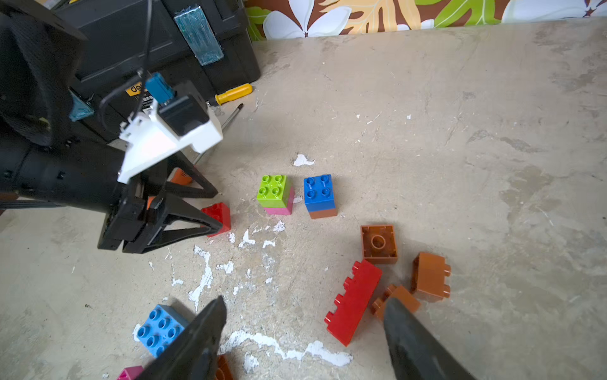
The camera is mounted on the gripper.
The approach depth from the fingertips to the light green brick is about 15.5 centimeters.
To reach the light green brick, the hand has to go left.
